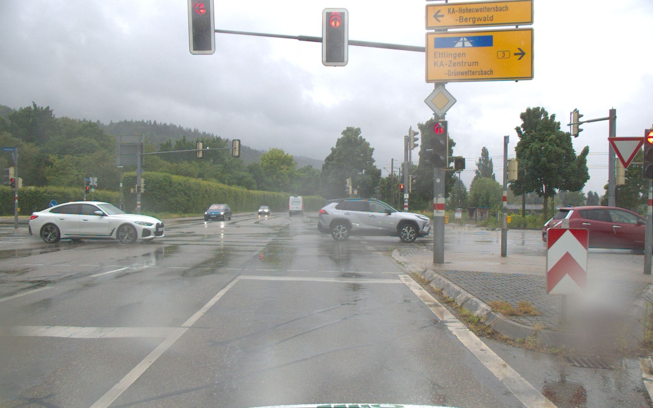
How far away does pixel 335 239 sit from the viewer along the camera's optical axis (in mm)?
22049

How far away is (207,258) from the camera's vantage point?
1525cm

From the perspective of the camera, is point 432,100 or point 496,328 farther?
point 432,100

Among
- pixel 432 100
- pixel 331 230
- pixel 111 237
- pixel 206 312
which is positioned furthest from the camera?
pixel 331 230

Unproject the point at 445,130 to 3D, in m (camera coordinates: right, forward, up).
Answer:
(10.64, 51.44, 6.30)

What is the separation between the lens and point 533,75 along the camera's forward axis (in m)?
13.4

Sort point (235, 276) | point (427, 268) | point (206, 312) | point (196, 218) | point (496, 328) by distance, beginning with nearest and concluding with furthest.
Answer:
point (496, 328) < point (206, 312) < point (235, 276) < point (427, 268) < point (196, 218)

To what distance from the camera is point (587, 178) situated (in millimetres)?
44831

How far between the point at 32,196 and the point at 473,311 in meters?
53.7

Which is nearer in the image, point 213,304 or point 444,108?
point 213,304

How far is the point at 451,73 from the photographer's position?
13.7 meters

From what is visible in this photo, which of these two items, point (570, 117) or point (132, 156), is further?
point (132, 156)

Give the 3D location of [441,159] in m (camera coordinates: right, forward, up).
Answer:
(10.39, 51.86, 3.69)

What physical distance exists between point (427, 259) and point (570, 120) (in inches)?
740

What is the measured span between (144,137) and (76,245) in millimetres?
26441

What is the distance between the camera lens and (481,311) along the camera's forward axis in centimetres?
714

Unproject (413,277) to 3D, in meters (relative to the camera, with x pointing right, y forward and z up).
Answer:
(1.69, 11.42, -1.53)

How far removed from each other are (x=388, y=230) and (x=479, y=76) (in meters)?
9.36

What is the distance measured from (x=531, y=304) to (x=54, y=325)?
582 centimetres

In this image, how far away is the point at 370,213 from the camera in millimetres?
21921

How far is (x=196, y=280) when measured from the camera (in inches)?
427

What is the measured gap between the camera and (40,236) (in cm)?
1976

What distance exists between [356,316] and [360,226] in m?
14.4
